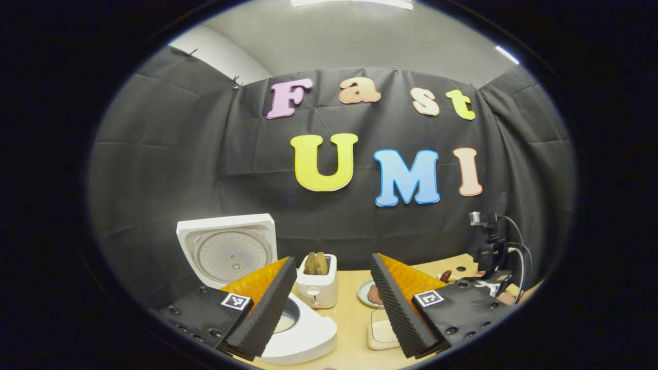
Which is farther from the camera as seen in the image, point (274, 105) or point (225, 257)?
point (274, 105)

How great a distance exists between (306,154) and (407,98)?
2.377ft

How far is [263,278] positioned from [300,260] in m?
0.850

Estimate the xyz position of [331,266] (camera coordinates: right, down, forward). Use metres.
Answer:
(0.004, 0.337, 0.556)

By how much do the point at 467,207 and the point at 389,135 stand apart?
0.674 m

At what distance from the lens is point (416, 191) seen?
785mm

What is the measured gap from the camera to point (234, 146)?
89.2 cm

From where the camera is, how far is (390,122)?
2.623 ft

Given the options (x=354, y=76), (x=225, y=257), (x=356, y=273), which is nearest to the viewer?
(x=225, y=257)

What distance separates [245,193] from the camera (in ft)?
2.841

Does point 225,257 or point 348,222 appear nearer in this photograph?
point 225,257

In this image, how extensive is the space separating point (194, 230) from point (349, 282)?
2.252 ft

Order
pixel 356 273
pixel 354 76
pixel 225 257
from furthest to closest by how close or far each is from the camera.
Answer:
1. pixel 354 76
2. pixel 356 273
3. pixel 225 257

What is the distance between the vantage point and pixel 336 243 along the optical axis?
0.827 m

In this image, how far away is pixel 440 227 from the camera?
2.466 feet

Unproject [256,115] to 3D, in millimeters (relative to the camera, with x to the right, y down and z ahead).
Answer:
(-490, -538, 905)

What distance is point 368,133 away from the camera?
822 mm

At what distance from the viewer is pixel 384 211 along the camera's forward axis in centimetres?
80.1

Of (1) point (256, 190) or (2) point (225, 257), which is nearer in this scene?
(2) point (225, 257)

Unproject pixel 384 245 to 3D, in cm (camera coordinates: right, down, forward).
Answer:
(29.0, 35.4, 79.9)

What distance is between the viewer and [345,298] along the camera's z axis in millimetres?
527

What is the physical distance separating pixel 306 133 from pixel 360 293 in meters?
0.937

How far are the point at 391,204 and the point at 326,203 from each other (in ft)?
1.105
